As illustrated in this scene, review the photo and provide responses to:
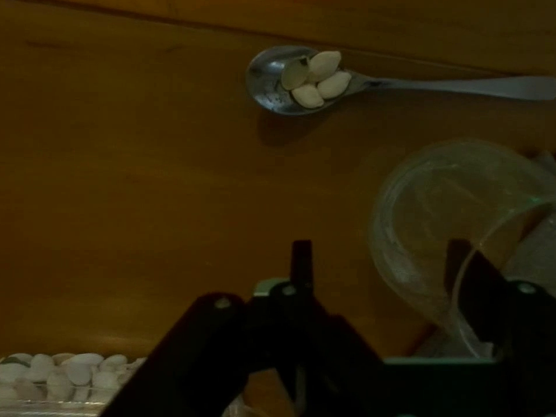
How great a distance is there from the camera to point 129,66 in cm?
22.0

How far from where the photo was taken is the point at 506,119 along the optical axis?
0.236 metres

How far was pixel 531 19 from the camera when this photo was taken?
0.222 meters

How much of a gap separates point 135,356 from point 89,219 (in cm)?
8.9

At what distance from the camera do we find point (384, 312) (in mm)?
266

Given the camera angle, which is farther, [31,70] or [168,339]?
[31,70]

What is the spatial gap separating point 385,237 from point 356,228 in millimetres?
18

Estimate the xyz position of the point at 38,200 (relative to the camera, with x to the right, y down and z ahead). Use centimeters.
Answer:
(-12.7, -0.4, 23.6)

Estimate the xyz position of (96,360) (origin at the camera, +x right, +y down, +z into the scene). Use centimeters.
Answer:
(-10.7, 9.0, 26.1)

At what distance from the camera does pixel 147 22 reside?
21.4cm

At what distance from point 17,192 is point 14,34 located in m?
0.079

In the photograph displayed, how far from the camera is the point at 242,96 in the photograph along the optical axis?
22.6cm

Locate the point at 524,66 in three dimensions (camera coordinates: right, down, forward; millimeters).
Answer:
(137, -79, 228)

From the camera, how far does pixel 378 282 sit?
0.853 ft

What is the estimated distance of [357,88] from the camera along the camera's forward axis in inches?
8.75

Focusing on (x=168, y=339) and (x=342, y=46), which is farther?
(x=342, y=46)

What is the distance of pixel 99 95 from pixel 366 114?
139 millimetres

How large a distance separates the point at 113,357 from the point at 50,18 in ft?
0.615

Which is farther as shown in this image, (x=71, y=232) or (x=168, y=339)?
(x=71, y=232)

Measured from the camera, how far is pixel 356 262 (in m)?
0.256

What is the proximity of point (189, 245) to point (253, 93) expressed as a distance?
0.095 m
